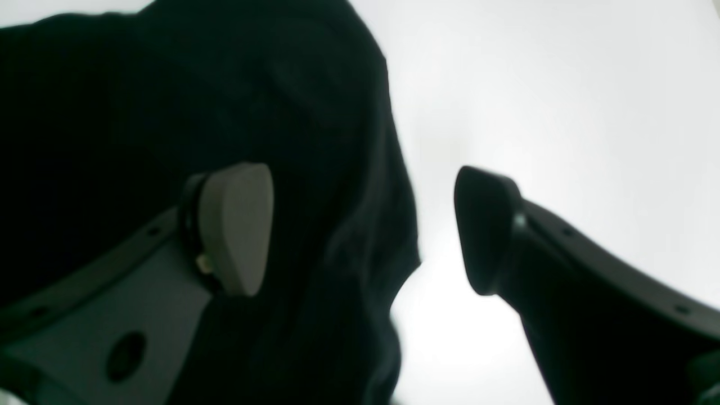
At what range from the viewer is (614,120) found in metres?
0.296

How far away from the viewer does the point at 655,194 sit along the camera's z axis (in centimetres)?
28.6

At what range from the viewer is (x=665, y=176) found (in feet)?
0.952

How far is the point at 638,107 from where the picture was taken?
0.301m

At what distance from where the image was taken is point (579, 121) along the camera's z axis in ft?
0.960
